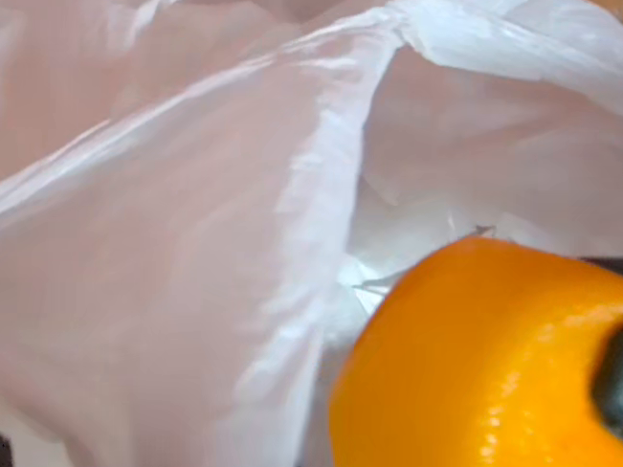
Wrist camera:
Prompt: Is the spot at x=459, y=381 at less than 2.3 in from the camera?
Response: nope

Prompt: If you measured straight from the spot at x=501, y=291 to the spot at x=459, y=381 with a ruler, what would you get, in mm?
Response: Close to 18 mm.

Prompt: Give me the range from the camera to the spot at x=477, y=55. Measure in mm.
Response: Maybe 202 mm.

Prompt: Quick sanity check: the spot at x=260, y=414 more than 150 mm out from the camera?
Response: nope

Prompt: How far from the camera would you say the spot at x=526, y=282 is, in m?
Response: Somewhere near 0.139 m.

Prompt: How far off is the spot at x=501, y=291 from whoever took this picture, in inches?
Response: 5.4 in from the camera.

